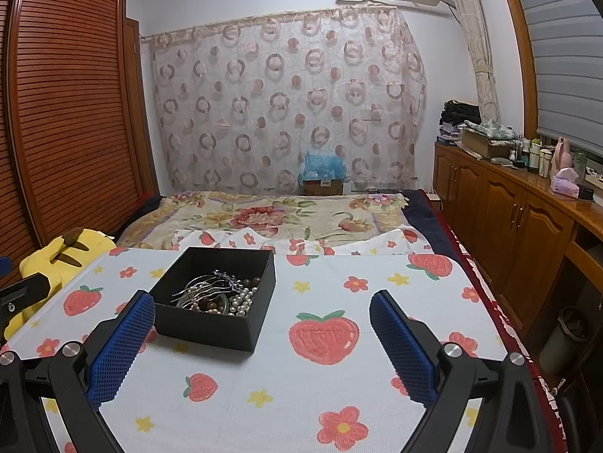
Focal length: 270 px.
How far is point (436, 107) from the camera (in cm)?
169.9
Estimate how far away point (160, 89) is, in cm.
208.0
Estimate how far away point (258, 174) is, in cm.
225.2
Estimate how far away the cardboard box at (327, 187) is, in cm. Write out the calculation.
True size: about 31.2 cm
Opposite edges: (302, 188), (343, 187)
Apparent size = sqrt((343 - 302)^2 + (188 - 187)^2) = 41 px
Depth = focal length * true size / apparent size = 270 * 31.2 / 41 = 205.5 cm
